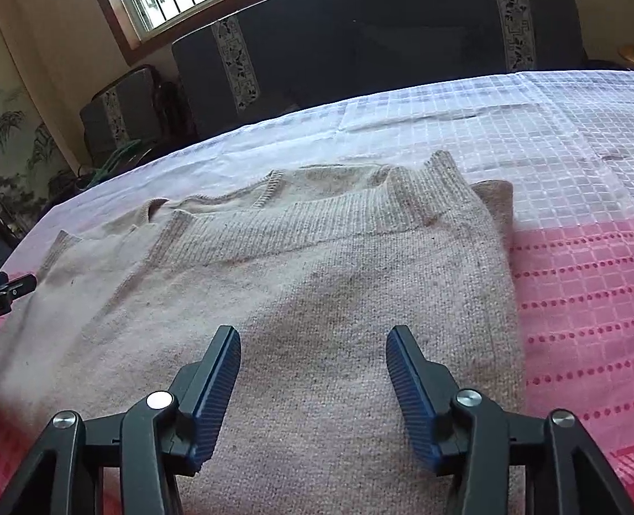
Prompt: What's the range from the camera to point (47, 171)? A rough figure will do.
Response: Approximately 60 inches.

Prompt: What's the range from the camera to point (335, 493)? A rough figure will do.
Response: Approximately 4 inches.

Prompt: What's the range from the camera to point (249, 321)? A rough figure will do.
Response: Approximately 6 inches.

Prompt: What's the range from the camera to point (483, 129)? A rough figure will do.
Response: Approximately 11 inches.

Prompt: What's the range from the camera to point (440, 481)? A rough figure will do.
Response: Approximately 3 inches.

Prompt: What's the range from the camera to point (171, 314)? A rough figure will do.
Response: Approximately 7 inches.

